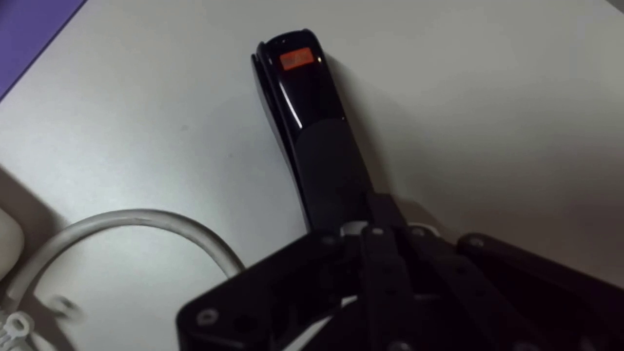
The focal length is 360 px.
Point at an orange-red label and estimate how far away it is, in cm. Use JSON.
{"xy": [296, 58], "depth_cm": 18.2}
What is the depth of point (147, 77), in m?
0.20
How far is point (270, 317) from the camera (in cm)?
8.9
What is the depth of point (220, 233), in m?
0.20
